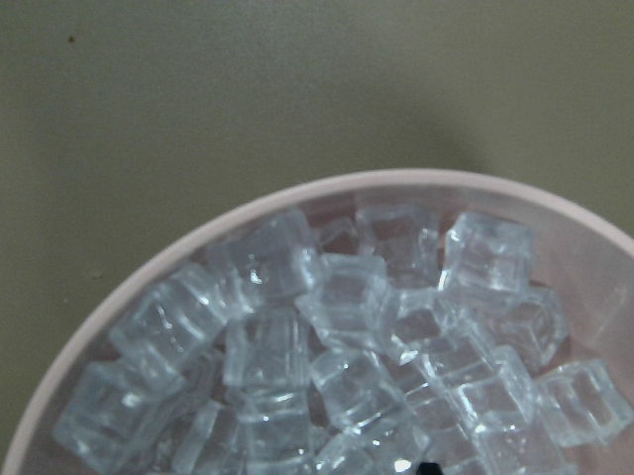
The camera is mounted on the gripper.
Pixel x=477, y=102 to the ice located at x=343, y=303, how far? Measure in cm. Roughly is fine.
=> 12 cm
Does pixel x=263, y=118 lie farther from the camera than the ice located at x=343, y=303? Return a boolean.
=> true
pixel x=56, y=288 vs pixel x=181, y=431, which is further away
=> pixel x=56, y=288
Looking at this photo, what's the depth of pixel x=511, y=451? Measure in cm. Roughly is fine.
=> 16 cm
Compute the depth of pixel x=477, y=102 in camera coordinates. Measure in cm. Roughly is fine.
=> 20 cm
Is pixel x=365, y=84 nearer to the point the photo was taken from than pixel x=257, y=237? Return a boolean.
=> false
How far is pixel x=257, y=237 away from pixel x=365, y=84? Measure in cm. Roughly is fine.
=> 11 cm
